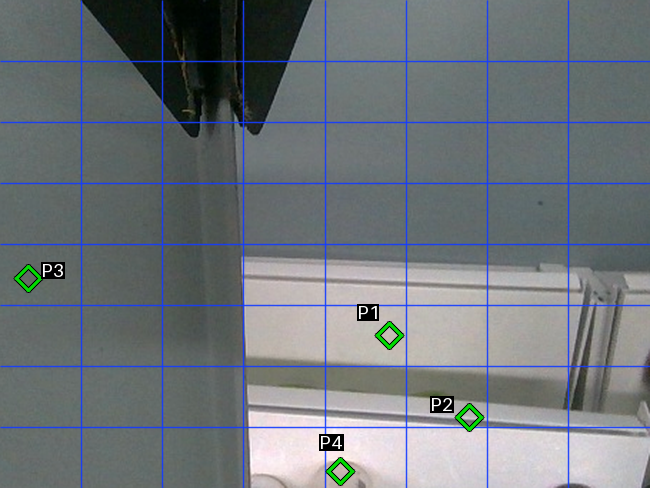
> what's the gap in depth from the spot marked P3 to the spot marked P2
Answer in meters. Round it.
0.52 m
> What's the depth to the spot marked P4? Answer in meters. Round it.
0.63 m
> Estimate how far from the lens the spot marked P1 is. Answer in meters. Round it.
0.88 m
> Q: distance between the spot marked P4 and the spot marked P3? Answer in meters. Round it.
0.58 m
